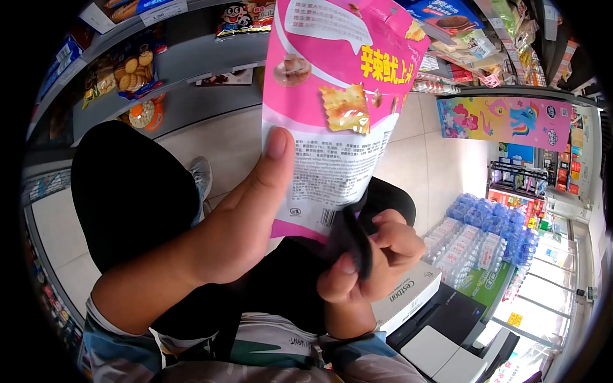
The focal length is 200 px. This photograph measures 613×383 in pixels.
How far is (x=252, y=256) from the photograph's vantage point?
105 mm

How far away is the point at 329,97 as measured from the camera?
9.6 cm

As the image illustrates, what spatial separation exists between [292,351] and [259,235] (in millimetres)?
301

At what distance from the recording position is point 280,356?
243 millimetres

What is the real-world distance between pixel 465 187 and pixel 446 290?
1322 mm

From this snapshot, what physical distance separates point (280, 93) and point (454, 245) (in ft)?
5.188

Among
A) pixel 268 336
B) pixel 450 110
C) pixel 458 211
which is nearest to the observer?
pixel 268 336

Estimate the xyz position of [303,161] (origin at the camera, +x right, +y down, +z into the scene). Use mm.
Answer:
(-11, -19, 119)

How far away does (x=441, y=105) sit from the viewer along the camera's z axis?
3.978 ft

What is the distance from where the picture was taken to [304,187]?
5.30 inches

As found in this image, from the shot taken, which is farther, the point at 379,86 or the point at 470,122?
the point at 470,122

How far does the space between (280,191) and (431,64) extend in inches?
31.08

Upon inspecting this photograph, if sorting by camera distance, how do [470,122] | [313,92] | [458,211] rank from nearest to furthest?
[313,92] → [470,122] → [458,211]

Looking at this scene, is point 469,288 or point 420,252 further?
point 469,288

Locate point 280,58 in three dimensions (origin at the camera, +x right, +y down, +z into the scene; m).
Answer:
(-0.019, -0.064, 0.076)

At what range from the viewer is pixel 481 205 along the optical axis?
1.423 m

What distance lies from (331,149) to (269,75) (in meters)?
0.057

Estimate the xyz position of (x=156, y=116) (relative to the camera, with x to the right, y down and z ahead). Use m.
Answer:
(-0.486, -0.225, 0.392)

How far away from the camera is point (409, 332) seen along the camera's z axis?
0.825 m

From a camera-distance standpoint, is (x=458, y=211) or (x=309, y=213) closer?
(x=309, y=213)

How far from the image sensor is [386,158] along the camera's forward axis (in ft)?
3.342

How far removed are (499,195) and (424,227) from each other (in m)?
2.292

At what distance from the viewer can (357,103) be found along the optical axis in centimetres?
10.2
